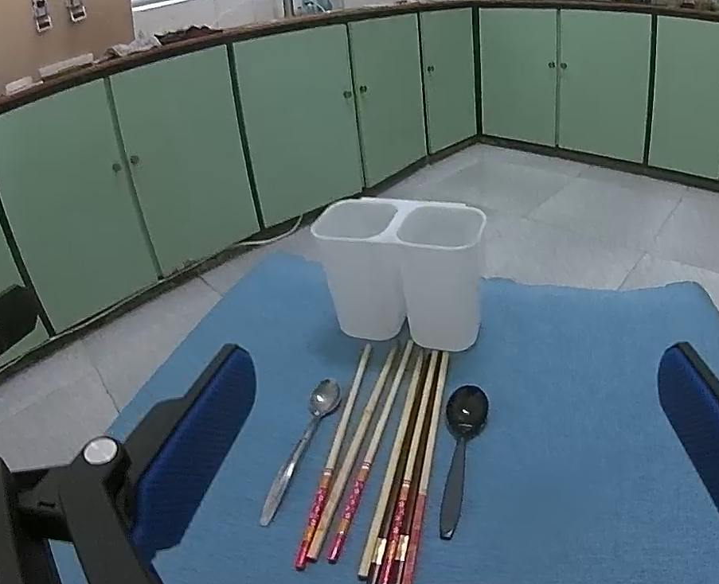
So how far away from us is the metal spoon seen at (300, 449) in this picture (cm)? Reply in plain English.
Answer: From the viewpoint of this photo, the metal spoon seen at (300, 449) is 39.1 cm away.
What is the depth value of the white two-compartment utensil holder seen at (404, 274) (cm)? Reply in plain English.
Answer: From the viewpoint of this photo, the white two-compartment utensil holder seen at (404, 274) is 42.9 cm away.
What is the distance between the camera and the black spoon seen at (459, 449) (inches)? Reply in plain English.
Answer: The camera sees the black spoon seen at (459, 449) at a depth of 14.5 in.
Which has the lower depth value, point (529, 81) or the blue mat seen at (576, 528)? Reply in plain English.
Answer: Between point (529, 81) and the blue mat seen at (576, 528), the one closer to the camera is the blue mat seen at (576, 528).
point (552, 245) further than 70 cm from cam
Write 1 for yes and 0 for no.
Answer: 1
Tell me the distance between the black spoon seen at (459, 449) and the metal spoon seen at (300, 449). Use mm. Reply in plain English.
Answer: The 3D distance between the black spoon seen at (459, 449) and the metal spoon seen at (300, 449) comes to 129 mm.
